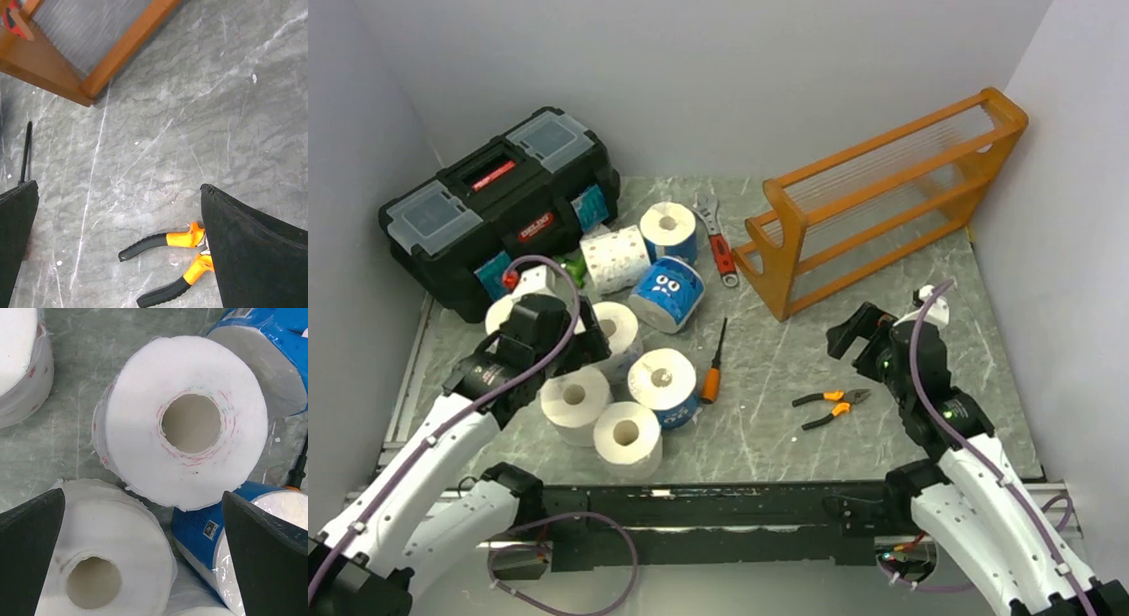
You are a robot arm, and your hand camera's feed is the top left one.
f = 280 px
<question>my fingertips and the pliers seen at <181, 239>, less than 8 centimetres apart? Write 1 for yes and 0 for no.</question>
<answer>0</answer>
